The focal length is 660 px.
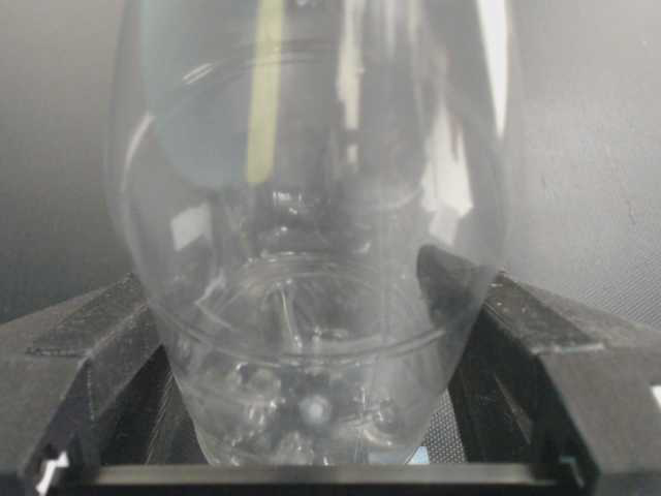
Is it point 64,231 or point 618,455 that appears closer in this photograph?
point 618,455

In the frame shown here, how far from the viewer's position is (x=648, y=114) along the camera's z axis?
0.531ft

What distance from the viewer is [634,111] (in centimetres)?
16.2

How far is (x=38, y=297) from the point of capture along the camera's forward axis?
0.431 feet

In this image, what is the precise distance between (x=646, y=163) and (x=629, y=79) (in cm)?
2.5

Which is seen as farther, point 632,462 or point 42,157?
point 42,157

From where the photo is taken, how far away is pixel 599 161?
0.509 ft

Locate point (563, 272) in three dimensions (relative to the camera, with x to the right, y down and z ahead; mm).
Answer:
(53, 6, 142)

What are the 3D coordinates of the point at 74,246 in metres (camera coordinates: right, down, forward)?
(-0.051, 0.001, 0.137)

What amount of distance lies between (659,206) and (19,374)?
138 millimetres

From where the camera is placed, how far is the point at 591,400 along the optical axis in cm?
6.5

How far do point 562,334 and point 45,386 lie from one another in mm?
57

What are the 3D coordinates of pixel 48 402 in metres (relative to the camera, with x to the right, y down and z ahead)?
(-0.027, 0.016, 0.066)

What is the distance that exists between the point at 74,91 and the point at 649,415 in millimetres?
136

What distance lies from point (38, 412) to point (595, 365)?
0.188 ft

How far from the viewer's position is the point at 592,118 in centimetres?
16.0

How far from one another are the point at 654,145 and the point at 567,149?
22mm

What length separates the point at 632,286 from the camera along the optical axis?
140mm

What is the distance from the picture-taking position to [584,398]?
0.07 metres

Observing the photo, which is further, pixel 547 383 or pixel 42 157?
pixel 42 157

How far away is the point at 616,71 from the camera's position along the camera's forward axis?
0.17 metres
